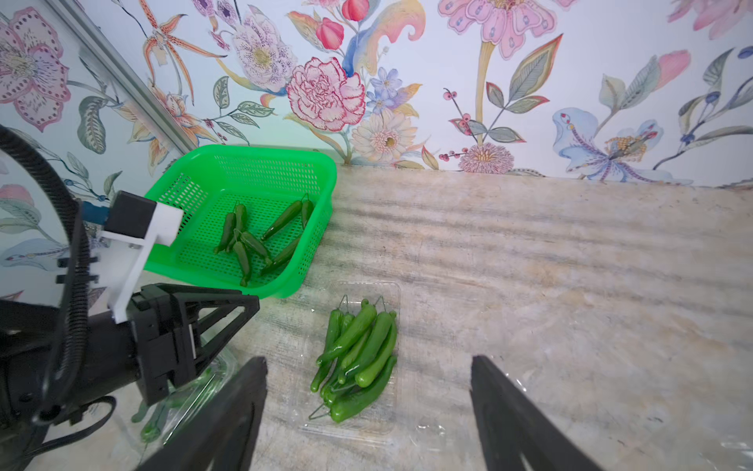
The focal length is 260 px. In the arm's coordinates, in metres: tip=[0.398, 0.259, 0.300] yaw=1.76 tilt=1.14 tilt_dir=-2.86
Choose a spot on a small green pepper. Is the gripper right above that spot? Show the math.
Small green pepper: pixel (288, 214)
Where the gripper would land: (416, 426)
Error right in the image: about -0.210 m
Error up in the image: about 0.311 m
Image right, in the arm's axes = (cos(yaw), sin(yaw)) = (cos(1.76), sin(1.76)) = (-0.188, 0.982)
Image up, in the arm's axes = (-sin(yaw), cos(yaw)) = (-0.982, -0.188)
Move = error right * image right + error up * image up = -0.210 * (-0.188, 0.982) + 0.311 * (-0.982, -0.188) = (-0.266, -0.265) m
Target = tip + move = (0.398, 0.259) + (-0.266, -0.265) = (0.132, -0.006) m
Length of the move = sqrt((-0.266)^2 + (-0.265)^2) = 0.375 m
Lined up (within 0.02 m)? 0.375 >= 0.02, so no
